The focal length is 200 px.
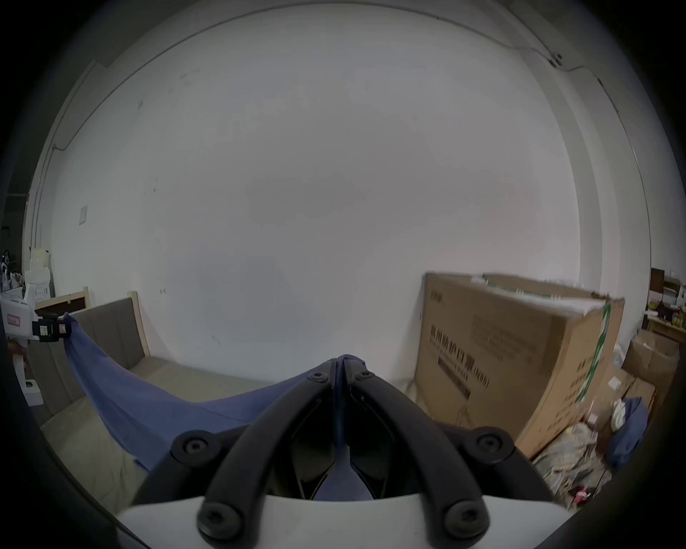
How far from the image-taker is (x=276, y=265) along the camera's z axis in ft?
2.54

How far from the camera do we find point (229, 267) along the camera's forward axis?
76.7cm

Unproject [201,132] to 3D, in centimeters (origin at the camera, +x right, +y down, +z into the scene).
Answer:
(-71.1, -71.9, 68.6)

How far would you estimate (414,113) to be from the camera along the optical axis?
705 mm

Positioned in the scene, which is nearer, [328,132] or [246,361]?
[328,132]

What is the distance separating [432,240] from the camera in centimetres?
77.3

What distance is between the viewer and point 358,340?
817 mm

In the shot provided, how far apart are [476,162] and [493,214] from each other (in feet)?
0.86

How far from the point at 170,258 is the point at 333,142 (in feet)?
3.01

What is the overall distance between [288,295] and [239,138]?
74.6 cm

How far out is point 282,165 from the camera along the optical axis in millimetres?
728

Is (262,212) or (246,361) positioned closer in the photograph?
(262,212)

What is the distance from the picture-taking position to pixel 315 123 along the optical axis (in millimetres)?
709

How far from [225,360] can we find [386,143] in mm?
1216

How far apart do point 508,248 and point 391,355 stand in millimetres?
770

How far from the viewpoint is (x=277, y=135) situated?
2.333ft

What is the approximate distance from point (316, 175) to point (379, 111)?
1.407 ft

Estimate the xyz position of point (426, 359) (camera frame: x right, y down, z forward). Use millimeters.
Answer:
(314, 318, 685)

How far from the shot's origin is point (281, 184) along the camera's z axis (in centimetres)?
73.8

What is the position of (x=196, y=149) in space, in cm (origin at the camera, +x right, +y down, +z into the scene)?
(-71.7, -61.7, 69.6)
